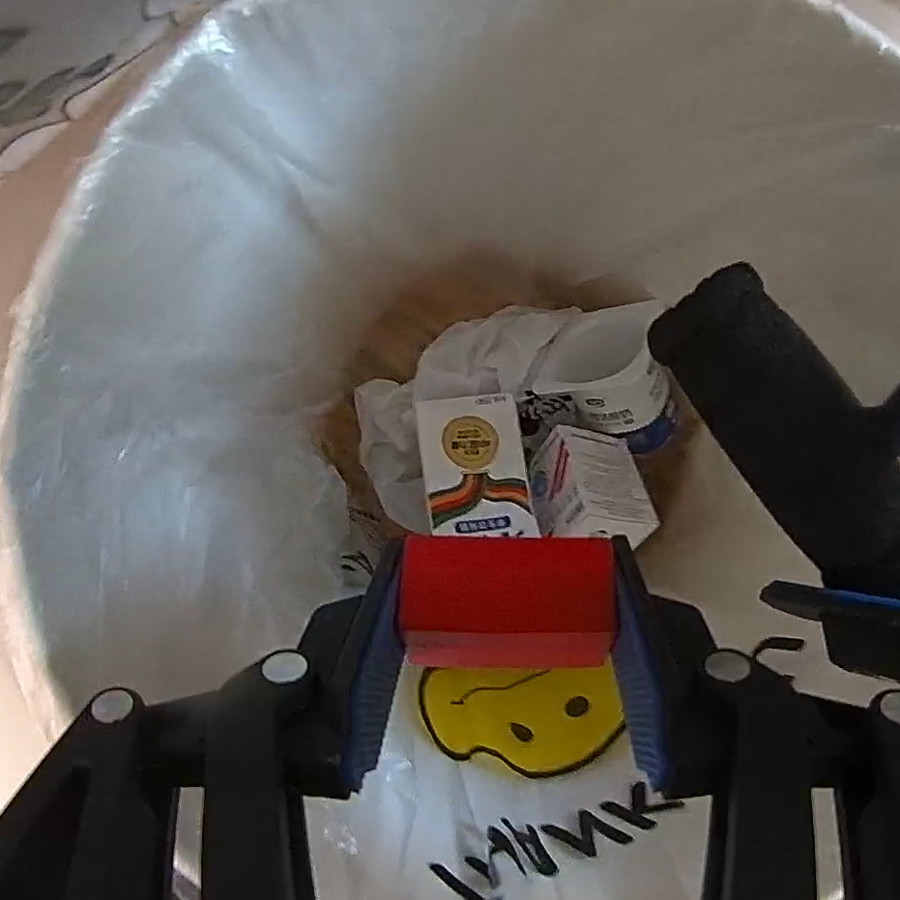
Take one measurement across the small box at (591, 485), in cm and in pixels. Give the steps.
Physical span ≈ 5.6 cm
Edges: (533, 477), (648, 493)
Apparent span = sqrt((648 - 533)^2 + (493 - 477)^2) = 116 px
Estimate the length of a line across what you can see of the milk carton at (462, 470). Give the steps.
Physical span ≈ 4.8 cm
Edges: (423, 475), (525, 463)
Apparent span = sqrt((525 - 423)^2 + (475 - 463)^2) = 103 px
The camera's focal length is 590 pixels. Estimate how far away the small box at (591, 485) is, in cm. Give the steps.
Distance from the camera = focal length * physical span / apparent span = 590 * 5.6 / 116 = 28.5 cm
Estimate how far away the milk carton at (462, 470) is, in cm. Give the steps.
Distance from the camera = focal length * physical span / apparent span = 590 * 4.8 / 103 = 27.5 cm
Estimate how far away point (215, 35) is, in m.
0.072
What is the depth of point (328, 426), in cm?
28.5
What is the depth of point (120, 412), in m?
0.099
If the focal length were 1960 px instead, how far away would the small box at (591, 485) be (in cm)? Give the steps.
Distance from the camera = focal length * physical span / apparent span = 1960 * 5.6 / 116 = 94.6 cm
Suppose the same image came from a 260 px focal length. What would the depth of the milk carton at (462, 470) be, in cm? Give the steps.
Distance from the camera = focal length * physical span / apparent span = 260 * 4.8 / 103 = 12.1 cm
